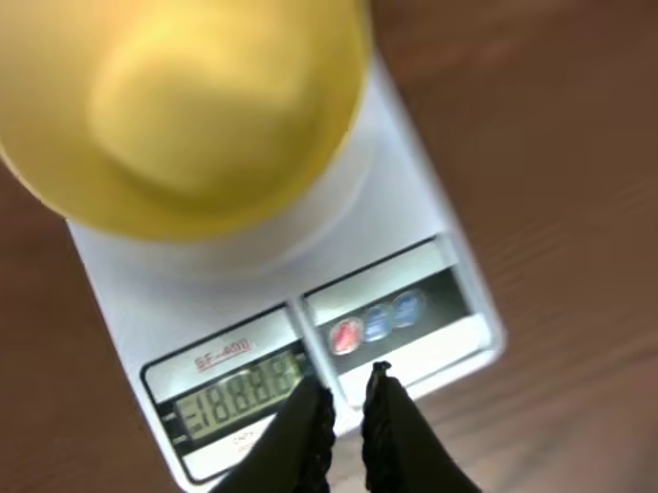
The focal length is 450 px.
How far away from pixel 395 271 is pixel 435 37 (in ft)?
0.422

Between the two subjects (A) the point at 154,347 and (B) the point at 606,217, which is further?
(B) the point at 606,217

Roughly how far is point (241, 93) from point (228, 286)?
79mm

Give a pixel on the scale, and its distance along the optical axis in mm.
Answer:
(267,293), 191 mm

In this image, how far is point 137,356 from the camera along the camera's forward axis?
0.620 ft

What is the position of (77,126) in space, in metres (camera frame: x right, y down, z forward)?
(-0.092, -0.044, 0.167)

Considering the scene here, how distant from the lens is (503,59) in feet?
0.747

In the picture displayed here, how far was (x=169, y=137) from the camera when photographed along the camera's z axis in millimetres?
174

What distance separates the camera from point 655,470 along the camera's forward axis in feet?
0.662

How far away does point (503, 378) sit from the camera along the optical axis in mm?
208

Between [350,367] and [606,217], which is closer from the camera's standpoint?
[350,367]

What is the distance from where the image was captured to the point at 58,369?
211 millimetres

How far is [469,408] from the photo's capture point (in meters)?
0.206

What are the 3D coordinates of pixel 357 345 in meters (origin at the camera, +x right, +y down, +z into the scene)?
(0.012, 0.043, 0.192)

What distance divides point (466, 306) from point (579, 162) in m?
0.100

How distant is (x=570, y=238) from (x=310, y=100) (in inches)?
5.69

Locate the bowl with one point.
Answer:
[172, 110]

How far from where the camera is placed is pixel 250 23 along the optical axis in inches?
7.17
